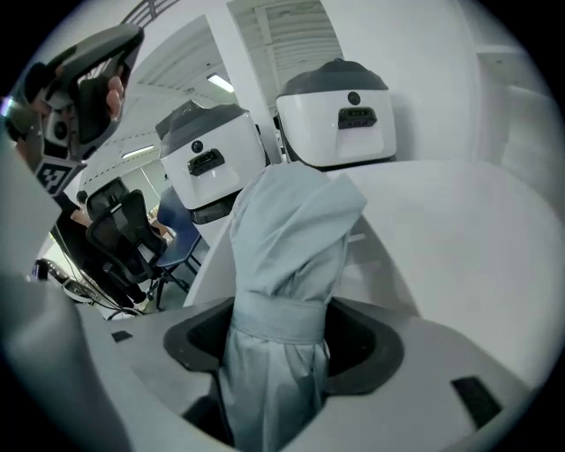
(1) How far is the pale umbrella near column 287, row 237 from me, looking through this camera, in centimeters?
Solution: 7.8
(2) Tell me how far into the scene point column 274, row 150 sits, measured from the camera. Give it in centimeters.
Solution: 104.6
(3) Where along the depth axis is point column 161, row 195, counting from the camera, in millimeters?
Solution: 893
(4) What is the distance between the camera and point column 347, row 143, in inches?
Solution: 17.2
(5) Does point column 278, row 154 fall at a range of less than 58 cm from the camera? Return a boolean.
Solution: False
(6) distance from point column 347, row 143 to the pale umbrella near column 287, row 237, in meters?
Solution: 0.556
